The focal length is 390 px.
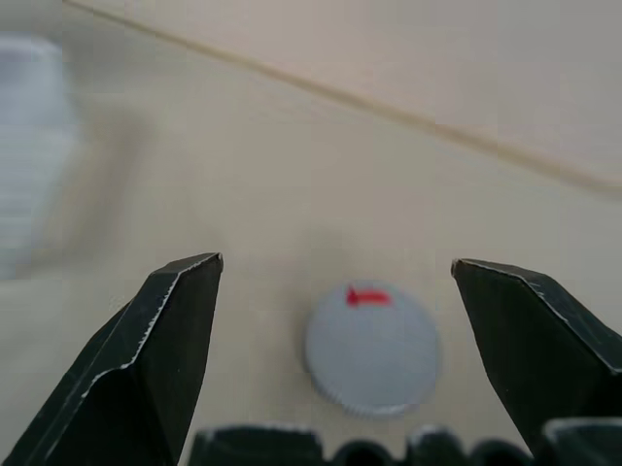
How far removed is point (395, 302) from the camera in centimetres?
16.4

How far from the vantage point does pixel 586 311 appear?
66 millimetres

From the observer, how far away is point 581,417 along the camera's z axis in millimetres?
60

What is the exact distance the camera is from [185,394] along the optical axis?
7.3 centimetres

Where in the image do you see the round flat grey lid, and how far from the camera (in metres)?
[373, 349], 0.152 metres

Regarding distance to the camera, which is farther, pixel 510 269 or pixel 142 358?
pixel 510 269

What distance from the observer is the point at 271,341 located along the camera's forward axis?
0.150 m

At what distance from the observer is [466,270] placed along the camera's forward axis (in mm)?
96

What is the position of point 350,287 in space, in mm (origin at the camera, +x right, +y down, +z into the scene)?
(20, 25, 168)

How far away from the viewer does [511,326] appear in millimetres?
76

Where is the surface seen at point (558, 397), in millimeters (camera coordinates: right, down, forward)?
(43, 28, 65)

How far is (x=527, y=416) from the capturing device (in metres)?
0.072

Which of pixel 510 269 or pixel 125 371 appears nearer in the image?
pixel 125 371

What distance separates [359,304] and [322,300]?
1.6 cm

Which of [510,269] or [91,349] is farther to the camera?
[510,269]

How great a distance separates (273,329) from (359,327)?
3.5 centimetres
